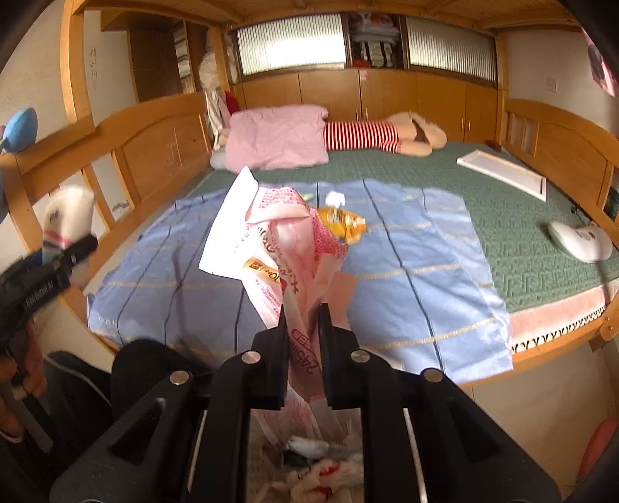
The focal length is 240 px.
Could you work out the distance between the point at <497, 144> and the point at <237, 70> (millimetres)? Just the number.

1935

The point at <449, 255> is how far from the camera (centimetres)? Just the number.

47.0

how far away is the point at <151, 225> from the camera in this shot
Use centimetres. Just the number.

76.5

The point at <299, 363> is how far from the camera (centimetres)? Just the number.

10.3

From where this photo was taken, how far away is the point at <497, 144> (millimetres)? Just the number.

1175

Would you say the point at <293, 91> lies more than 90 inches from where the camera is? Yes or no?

no

